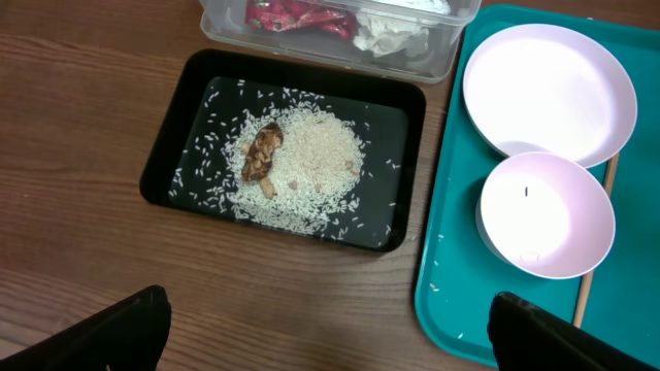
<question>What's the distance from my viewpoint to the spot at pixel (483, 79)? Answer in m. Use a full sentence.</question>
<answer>The range from the camera to the spot at pixel (483, 79) is 0.387 m.</answer>
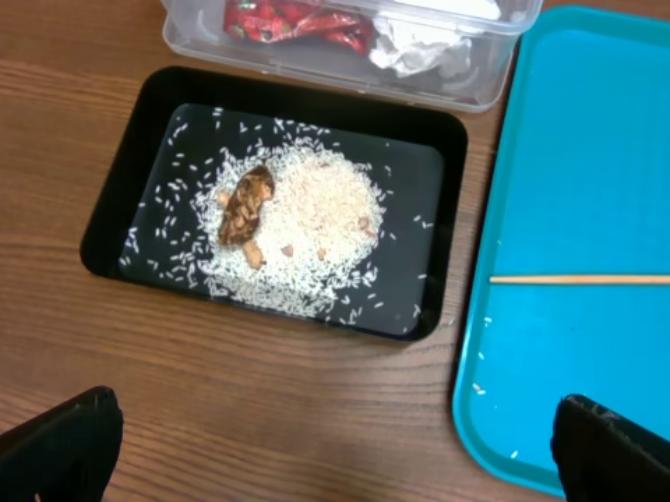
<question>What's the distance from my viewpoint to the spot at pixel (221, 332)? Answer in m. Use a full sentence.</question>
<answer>The range from the camera to the spot at pixel (221, 332) is 0.353 m.</answer>
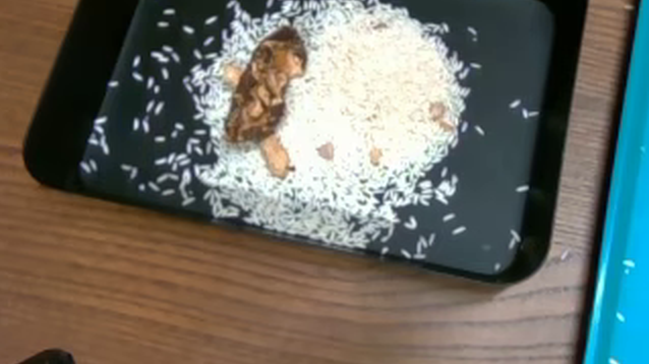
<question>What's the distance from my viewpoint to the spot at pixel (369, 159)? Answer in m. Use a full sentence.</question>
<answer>The range from the camera to the spot at pixel (369, 159) is 0.363 m.</answer>
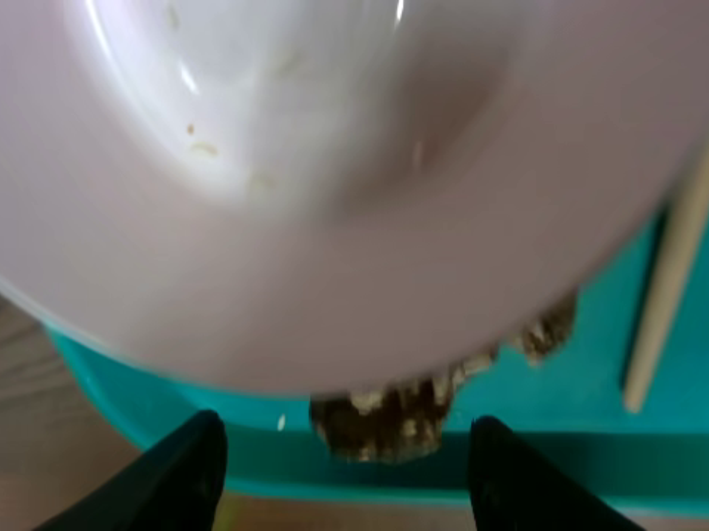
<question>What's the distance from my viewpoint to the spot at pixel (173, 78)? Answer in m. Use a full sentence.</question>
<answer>The range from the camera to the spot at pixel (173, 78) is 0.106 m.</answer>
